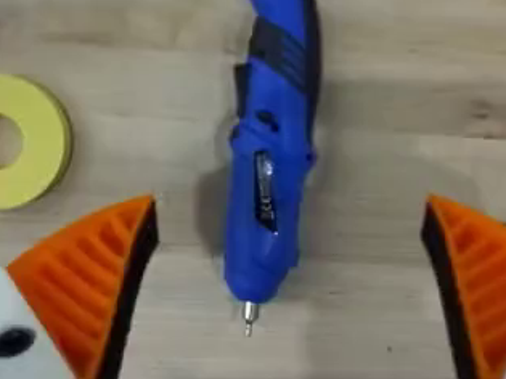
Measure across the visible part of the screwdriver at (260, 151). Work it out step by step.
Actual size ≈ 5.3 cm
Endpoints: (231, 149), (314, 156)
Size in the image = √((314 - 231)² + (156 - 149)²) = 83 px
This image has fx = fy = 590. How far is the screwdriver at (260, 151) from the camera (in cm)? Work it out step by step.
Depth = focal length · actual size / size in the image = 590 · 5.3 / 83 = 37.7 cm
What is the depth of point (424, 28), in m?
0.405
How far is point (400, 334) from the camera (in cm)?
41.0
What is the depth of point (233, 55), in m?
0.400
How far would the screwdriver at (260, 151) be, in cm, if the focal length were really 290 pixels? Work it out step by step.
Depth = focal length · actual size / size in the image = 290 · 5.3 / 83 = 18.5 cm
